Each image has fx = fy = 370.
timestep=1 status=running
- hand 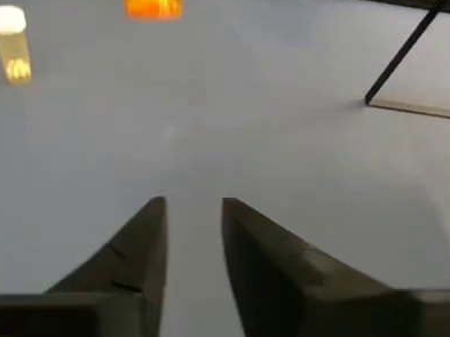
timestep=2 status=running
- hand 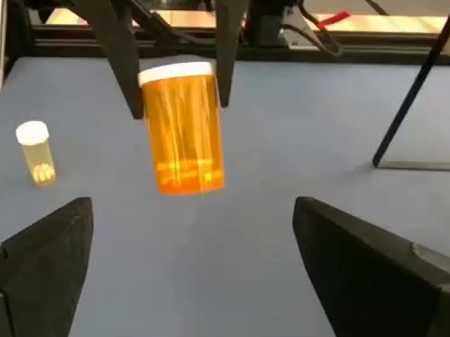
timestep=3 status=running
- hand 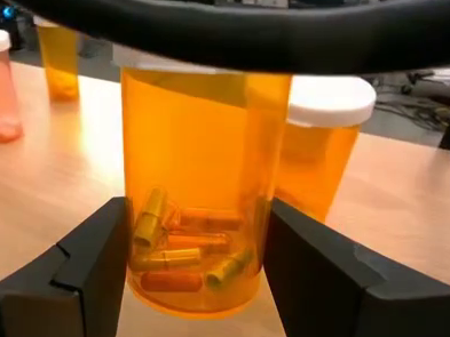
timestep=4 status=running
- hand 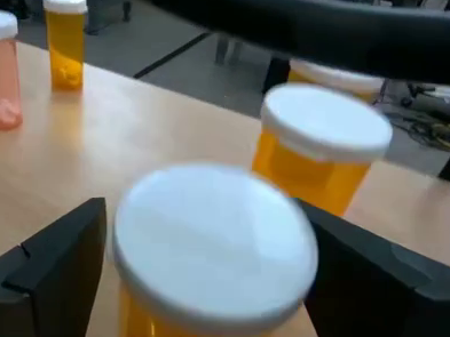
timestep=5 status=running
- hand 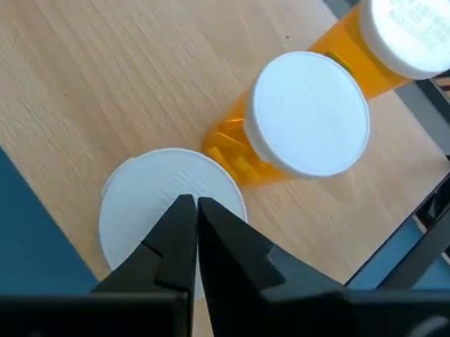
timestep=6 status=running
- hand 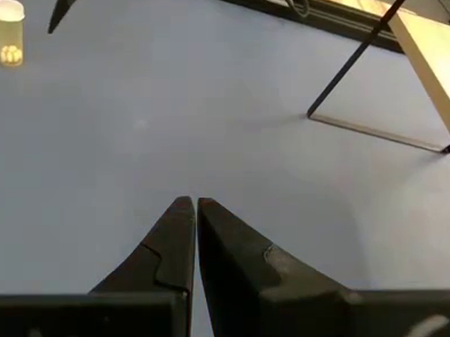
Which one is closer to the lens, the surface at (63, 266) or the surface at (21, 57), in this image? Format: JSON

{"value": "surface at (63, 266)"}

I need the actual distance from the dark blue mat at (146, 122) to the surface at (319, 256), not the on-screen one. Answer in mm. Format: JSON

{"value_mm": 204}

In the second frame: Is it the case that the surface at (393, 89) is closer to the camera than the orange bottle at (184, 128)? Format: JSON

{"value": false}

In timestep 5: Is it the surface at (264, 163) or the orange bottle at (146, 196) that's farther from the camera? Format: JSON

{"value": "surface at (264, 163)"}

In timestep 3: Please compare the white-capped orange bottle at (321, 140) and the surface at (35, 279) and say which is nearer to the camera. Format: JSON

{"value": "surface at (35, 279)"}

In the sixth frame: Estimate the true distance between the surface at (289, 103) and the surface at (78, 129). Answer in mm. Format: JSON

{"value_mm": 259}

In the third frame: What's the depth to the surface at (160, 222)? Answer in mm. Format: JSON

{"value_mm": 85}

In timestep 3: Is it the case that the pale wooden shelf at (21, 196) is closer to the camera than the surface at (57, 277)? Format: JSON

{"value": false}

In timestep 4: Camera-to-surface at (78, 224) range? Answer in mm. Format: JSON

{"value_mm": 81}

